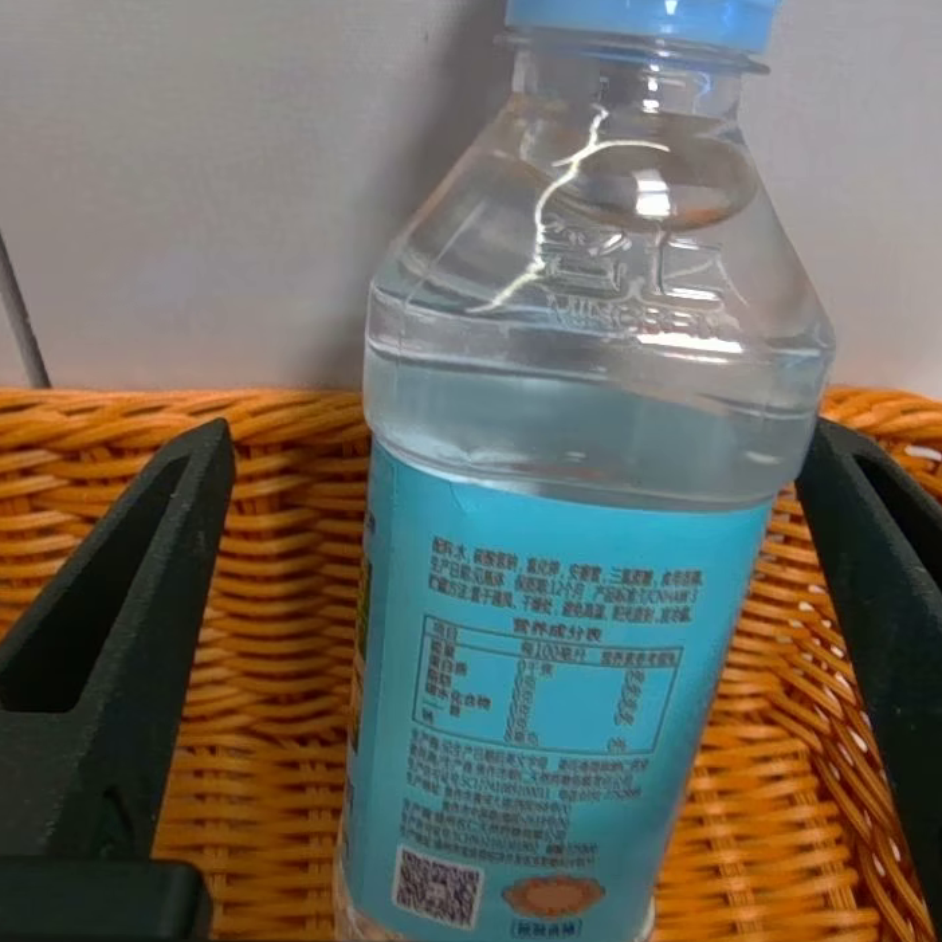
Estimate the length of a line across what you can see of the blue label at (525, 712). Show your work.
True size ≈ 5.0 cm
Opposite edges: (358, 687), (700, 740)
Apparent size = √((700 - 358)² + (740 - 687)²) = 346 px
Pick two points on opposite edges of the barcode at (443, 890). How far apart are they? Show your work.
True size ≈ 1.3 cm
Opposite edges: (394, 876), (478, 901)
Apparent size = √((478 - 394)² + (901 - 876)²) = 88 px
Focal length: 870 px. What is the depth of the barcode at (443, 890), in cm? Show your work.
Distance from the camera = focal length × true size / apparent size = 870 × 1.3 / 88 = 12.9 cm
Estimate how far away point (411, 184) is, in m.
0.144
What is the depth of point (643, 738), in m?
0.120
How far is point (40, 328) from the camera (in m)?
0.158
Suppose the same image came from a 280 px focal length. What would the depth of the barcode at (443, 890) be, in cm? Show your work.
Distance from the camera = focal length × true size / apparent size = 280 × 1.3 / 88 = 4.1 cm
